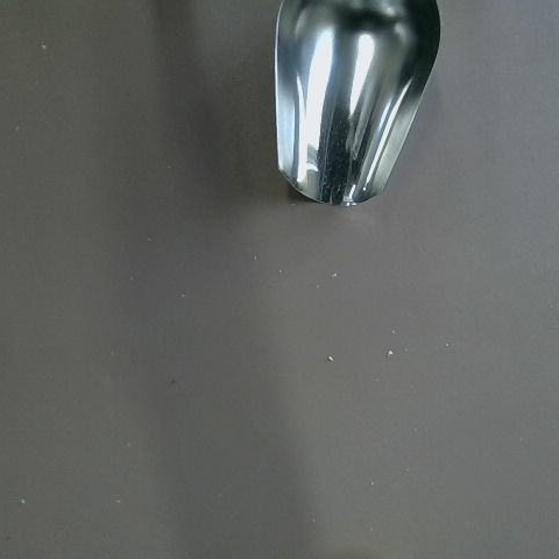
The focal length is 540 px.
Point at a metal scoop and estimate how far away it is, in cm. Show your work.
Pixel: (355, 58)
Edge pixels: (276, 102), (418, 102)
Size in the image = 418 - 276 = 142 px
Physical size ≈ 8.6 cm
Distance from the camera = focal length · physical size / size in the image = 540 · 8.6 / 142 = 32.7 cm
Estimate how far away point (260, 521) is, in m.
0.36
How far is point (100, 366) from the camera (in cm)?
35.8
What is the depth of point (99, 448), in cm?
35.9
